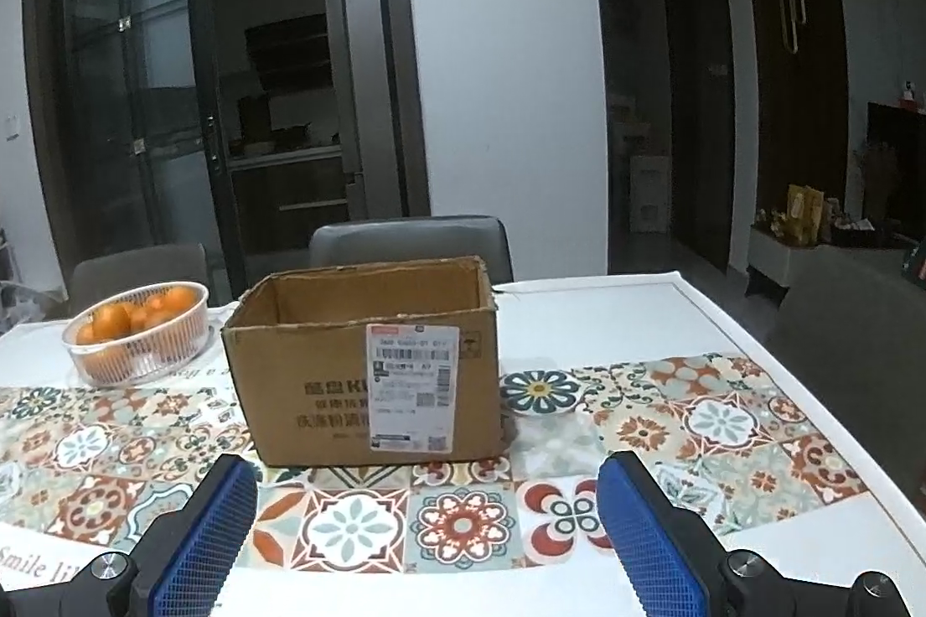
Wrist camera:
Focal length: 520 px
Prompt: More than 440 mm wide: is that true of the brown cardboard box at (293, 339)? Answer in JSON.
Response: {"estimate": false}

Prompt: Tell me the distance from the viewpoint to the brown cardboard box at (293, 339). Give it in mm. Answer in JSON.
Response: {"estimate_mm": 417}

